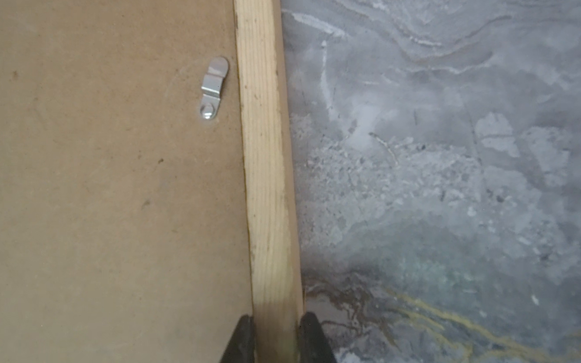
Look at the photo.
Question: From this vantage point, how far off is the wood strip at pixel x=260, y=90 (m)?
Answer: From the viewpoint of this photo, the wood strip at pixel x=260, y=90 is 0.094 m away.

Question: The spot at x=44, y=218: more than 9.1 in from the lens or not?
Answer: No.

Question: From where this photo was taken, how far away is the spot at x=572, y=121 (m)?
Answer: The camera sees the spot at x=572, y=121 at a depth of 0.105 m.

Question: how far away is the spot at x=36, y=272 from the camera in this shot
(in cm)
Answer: The estimated depth of the spot at x=36, y=272 from the camera is 12.6 cm.

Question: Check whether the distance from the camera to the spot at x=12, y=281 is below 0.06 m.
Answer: No.

